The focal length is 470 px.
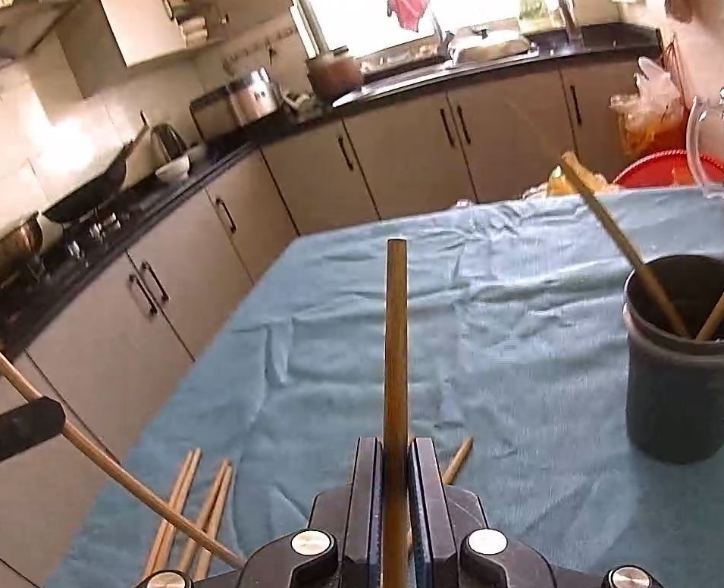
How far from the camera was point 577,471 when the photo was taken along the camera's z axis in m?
0.243

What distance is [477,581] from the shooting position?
6.8 cm

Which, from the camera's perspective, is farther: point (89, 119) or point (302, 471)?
point (89, 119)

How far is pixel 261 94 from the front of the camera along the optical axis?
1.627 metres

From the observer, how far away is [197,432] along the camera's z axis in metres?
0.399

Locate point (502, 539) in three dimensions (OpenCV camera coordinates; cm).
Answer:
(2.5, 4.5, 7.4)

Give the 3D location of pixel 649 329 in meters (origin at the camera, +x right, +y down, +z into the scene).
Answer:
(0.137, 0.015, 0.192)

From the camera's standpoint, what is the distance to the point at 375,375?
1.264 feet

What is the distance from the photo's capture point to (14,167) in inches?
48.67

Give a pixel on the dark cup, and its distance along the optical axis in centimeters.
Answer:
(687,359), 17.7 centimeters

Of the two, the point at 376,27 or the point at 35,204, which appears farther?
the point at 376,27

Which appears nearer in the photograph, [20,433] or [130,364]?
[20,433]

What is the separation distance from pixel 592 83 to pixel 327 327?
1.206m

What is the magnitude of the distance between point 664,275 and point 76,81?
1991 mm

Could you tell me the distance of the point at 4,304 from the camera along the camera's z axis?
38.39 inches

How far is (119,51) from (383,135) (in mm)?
1017

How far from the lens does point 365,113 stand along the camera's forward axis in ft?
4.842

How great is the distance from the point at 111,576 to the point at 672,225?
2.038 feet
